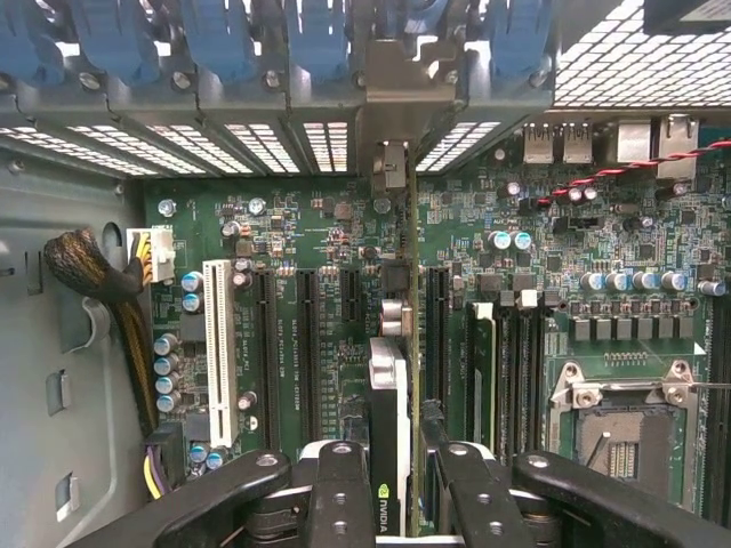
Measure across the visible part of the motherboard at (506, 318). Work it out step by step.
Actual size: about 27.7 cm
Opposite edges: (150, 294), (713, 332)
Apparent size = sqrt((713 - 150)^2 + (332 - 294)^2) = 564 px
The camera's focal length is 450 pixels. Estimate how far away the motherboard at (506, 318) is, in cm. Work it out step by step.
Distance from the camera = focal length * actual size / apparent size = 450 * 27.7 / 564 = 22.1 cm
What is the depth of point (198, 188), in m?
0.209
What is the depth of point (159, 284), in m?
0.211
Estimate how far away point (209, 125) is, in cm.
11.4
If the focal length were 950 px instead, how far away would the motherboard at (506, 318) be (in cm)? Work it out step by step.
Distance from the camera = focal length * actual size / apparent size = 950 * 27.7 / 564 = 46.7 cm
